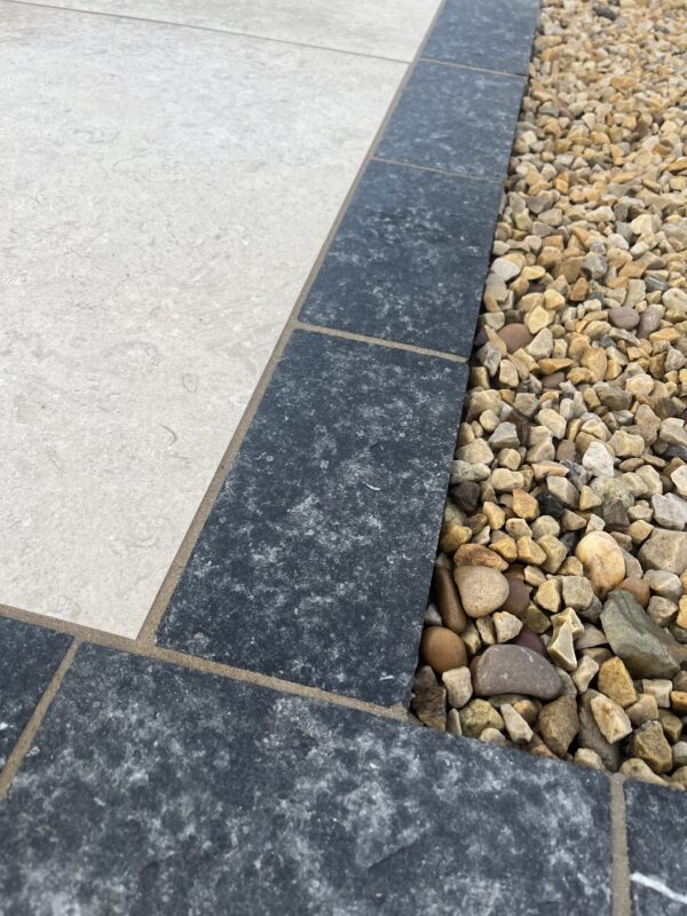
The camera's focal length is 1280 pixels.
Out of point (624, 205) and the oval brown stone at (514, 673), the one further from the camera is point (624, 205).
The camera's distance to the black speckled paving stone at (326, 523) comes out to 0.58 metres.
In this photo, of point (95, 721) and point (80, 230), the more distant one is point (80, 230).
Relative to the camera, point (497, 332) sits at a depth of 0.74 metres.
